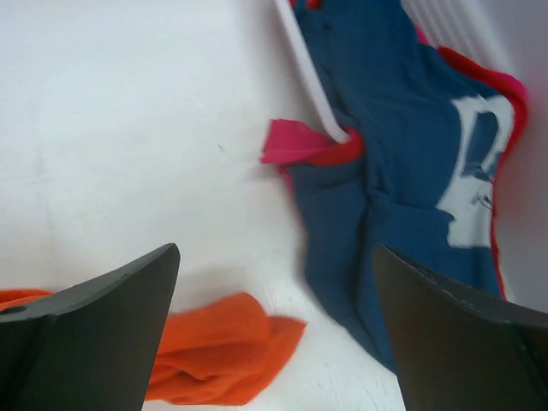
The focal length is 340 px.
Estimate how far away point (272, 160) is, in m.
0.37
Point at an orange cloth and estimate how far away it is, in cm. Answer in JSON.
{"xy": [223, 350], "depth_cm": 33.2}
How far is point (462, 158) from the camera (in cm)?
35.1
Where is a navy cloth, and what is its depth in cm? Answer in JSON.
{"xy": [434, 130], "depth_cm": 33.3}
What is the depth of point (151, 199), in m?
0.41
